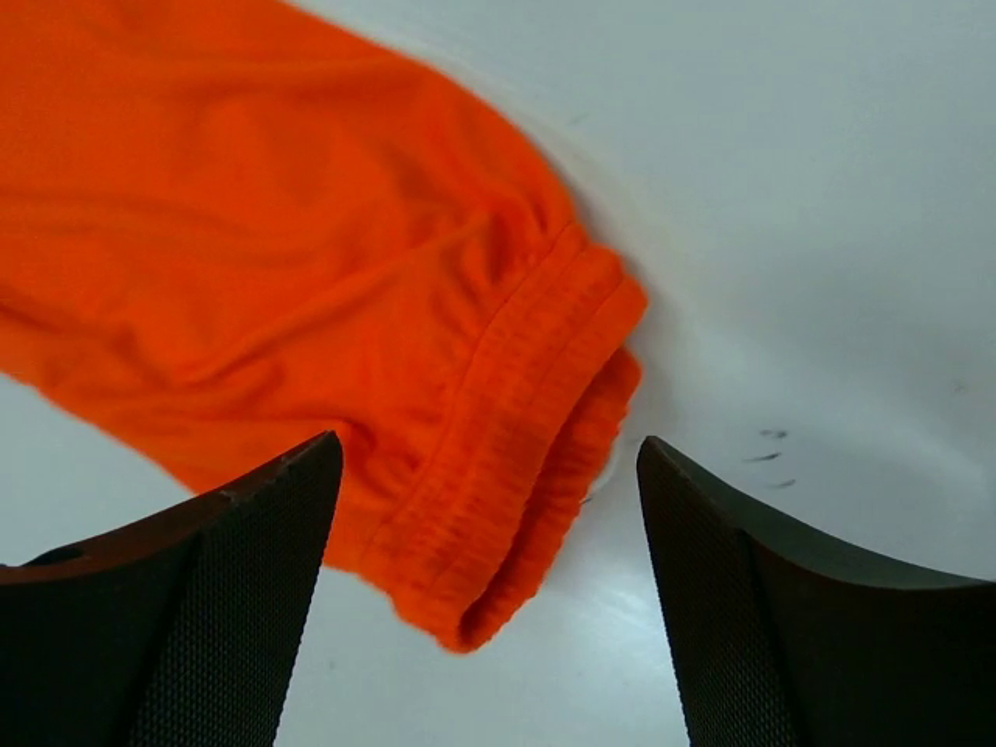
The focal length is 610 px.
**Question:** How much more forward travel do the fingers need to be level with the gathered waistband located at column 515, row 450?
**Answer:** 46 mm

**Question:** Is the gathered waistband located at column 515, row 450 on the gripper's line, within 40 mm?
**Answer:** no

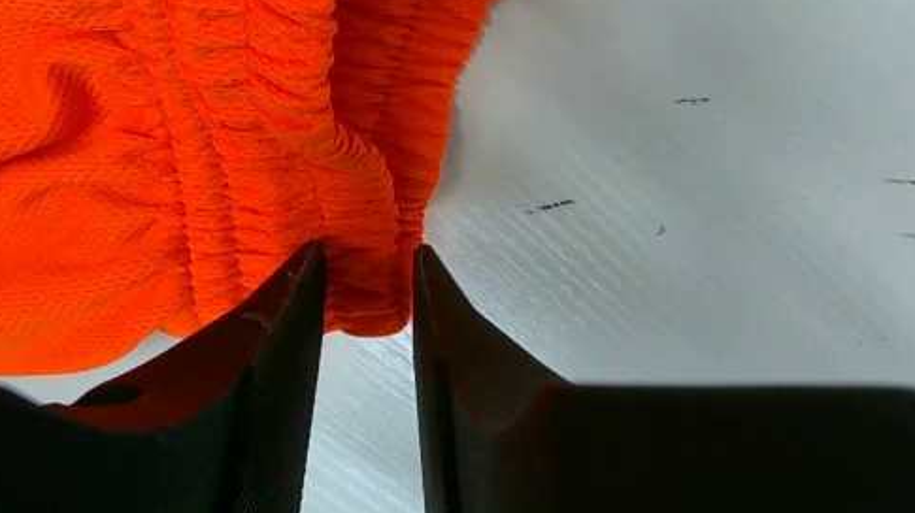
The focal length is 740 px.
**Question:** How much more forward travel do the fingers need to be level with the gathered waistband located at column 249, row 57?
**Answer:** 19 mm

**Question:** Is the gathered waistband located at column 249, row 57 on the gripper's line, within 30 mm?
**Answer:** no

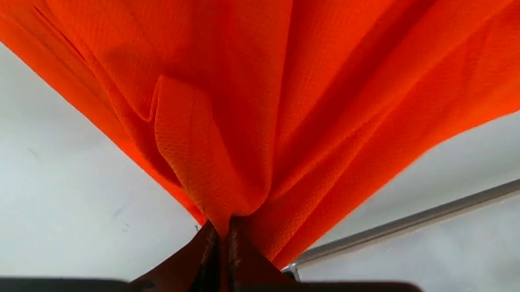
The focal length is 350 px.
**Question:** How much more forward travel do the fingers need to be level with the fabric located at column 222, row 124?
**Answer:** 36 mm

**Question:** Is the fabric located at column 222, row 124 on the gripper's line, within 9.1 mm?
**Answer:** no

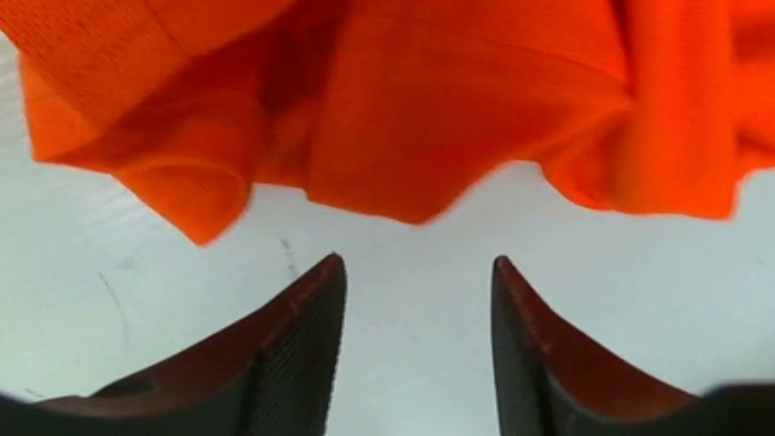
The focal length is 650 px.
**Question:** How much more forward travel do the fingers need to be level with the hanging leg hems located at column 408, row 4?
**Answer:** 37 mm

